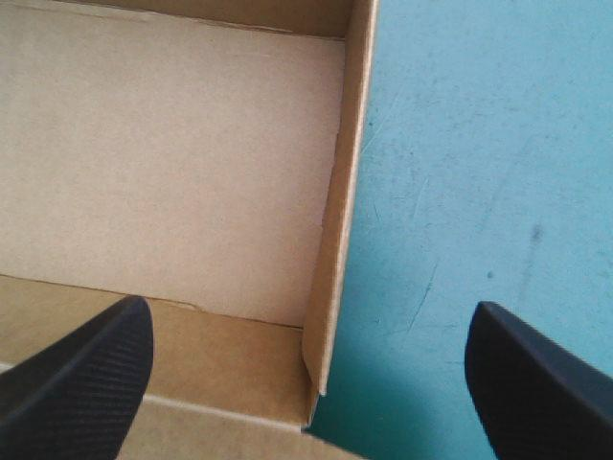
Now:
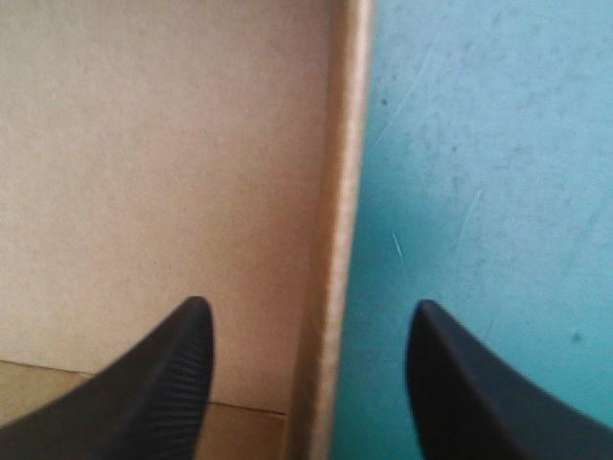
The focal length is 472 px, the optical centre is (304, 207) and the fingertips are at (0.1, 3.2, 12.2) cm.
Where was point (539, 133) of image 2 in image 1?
[460, 146]
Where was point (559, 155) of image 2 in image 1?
[472, 159]
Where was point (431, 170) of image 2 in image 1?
[398, 165]
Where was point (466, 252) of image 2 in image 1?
[420, 218]
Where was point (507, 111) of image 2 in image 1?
[441, 132]
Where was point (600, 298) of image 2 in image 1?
[502, 248]
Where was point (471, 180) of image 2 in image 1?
[422, 172]
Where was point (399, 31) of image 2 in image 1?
[380, 84]
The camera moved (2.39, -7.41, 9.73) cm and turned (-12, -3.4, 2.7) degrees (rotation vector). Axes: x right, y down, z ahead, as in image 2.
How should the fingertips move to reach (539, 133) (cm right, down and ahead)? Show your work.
Match in image 1: (460, 146)
Lens distortion: small
With the camera's turn undone = (460, 146) rotated by (12, 3.4, -2.7) degrees = (495, 30)
Parallax in y = 30 - 133 = -103 px
Pixels from centre = 30 - 207 = -177 px
Depth = (focal length * move down - pixels from centre * move ahead) / parallax = (472 * (-7.41) - (-177) * 9.73) / (-103) = (-3497.52 - (-1722.21)) / (-103) = -1775.31 / (-103) = 17.2 cm
Right of the camera = (x - centre x) * depth / focal length = (539 - 304) * 17.2 / 472 = 8.6 cm
Down from the camera = (y - centre y) * depth / focal length = (133 - 207) * 17.2 / 472 = -2.7 cm
Offset = (right, down, depth) - fingertips = (8.6, -2.7, 17.2) - (0.1, 3.2, 12.2) = (8.5, -5.9, 5.0) cm
Would closing now pinch that exact spot? no
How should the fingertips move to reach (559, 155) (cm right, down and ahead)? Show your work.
Match in image 1: (472, 159)
Lens distortion: small
With the camera's turn undone = (472, 159) rotated by (12, 3.4, -2.7) degrees = (508, 44)
Parallax in y = 44 - 155 = -111 px
Pixels from centre = 44 - 207 = -163 px
Depth = (focal length * move down - pixels from centre * move ahead) / parallax = (472 * (-7.41) - (-163) * 9.73) / (-111) = (-3497.52 - (-1585.99)) / (-111) = -1911.53 / (-111) = 17.2 cm
Right of the camera = (x - centre x) * depth / focal length = (559 - 304) * 17.2 / 472 = 9.3 cm
Down from the camera = (y - centre y) * depth / focal length = (155 - 207) * 17.2 / 472 = -1.9 cm
Offset = (right, down, depth) - fingertips = (9.3, -1.9, 17.2) - (0.1, 3.2, 12.2) = (9.2, -5.1, 5.0) cm
Would closing now pinch that exact spot? no
